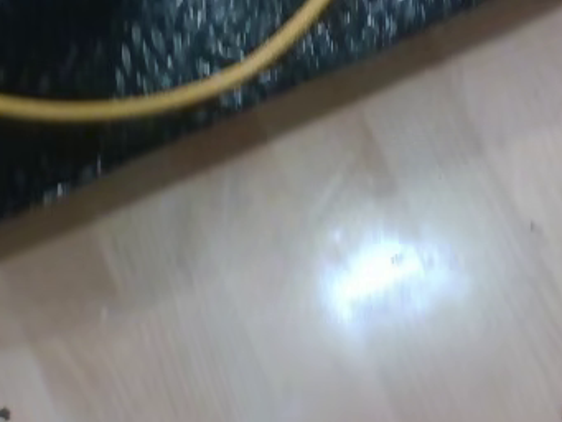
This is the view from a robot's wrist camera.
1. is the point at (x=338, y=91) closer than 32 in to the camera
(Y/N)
Y.
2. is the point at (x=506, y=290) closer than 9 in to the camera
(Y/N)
N.
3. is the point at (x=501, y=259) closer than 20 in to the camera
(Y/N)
Y.
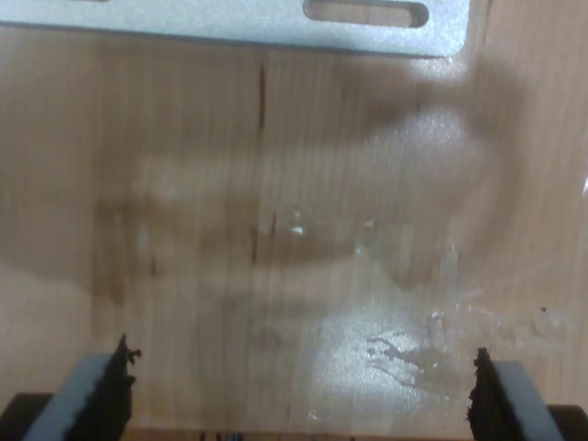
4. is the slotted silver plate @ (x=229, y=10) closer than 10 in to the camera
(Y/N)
Y.
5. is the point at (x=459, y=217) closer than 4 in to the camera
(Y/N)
N.
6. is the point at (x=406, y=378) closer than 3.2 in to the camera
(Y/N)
N.
